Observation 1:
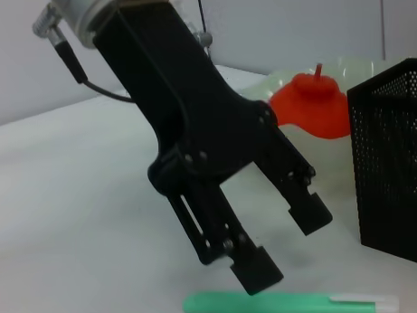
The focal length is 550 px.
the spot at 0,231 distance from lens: 50 cm
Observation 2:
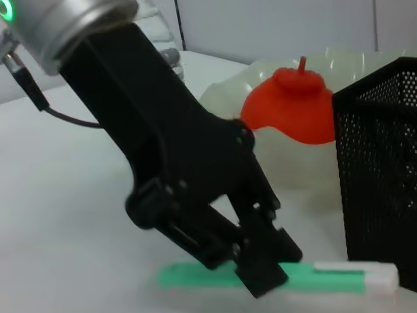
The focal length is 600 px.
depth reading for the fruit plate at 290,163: 45 cm
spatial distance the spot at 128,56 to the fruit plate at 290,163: 21 cm
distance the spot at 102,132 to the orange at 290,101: 25 cm
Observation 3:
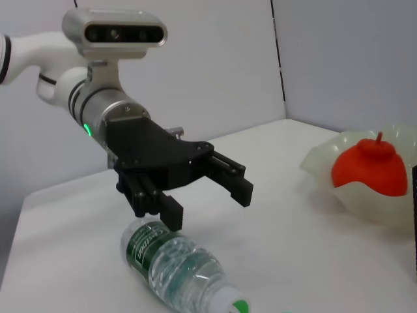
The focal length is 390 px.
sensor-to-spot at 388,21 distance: 60 cm
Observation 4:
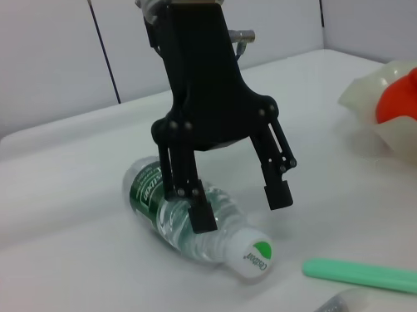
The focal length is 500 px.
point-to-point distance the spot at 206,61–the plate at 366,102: 29 cm
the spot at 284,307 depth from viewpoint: 34 cm
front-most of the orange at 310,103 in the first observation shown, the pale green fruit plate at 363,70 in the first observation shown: the orange
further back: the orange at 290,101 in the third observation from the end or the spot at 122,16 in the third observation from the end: the orange at 290,101 in the third observation from the end
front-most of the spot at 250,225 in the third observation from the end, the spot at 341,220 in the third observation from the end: the spot at 250,225 in the third observation from the end
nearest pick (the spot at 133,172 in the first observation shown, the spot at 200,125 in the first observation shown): the spot at 200,125 in the first observation shown
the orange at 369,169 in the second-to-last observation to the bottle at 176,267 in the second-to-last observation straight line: 26 cm
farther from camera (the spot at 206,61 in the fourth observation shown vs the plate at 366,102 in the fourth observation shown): the plate at 366,102 in the fourth observation shown
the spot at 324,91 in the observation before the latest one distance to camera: 80 cm
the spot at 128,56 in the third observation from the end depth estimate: 27 cm
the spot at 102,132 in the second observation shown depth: 67 cm
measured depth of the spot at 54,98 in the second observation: 82 cm
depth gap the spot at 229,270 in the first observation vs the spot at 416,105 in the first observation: 8 cm
